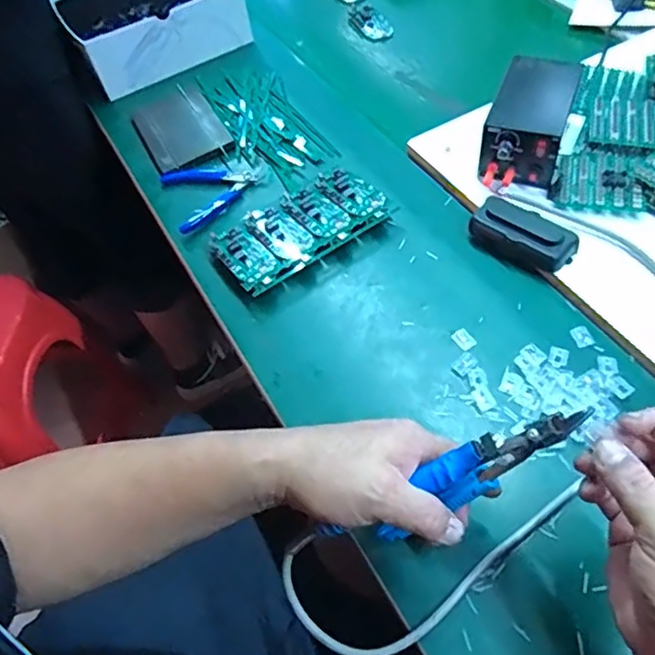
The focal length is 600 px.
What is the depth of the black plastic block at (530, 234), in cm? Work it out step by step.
Edges: (472, 214), (573, 258)
Physical size ≈ 11.3 cm
Apparent size = √((573 − 472)² + (258 − 214)²) = 110 px
Depth = focal length × physical size / apparent size = 600 × 11.3 / 110 = 61.6 cm
